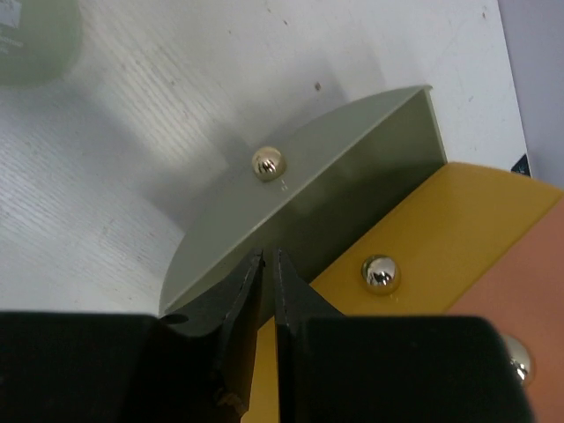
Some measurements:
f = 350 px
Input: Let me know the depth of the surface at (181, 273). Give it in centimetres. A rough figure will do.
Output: 20 centimetres
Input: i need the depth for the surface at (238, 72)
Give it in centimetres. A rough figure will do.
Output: 26 centimetres
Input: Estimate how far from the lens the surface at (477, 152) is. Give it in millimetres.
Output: 413 millimetres
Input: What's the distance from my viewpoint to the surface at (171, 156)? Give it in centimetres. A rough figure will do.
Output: 26 centimetres
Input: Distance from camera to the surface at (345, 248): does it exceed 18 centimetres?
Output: yes
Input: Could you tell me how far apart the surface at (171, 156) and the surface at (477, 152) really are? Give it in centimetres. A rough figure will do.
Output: 36 centimetres
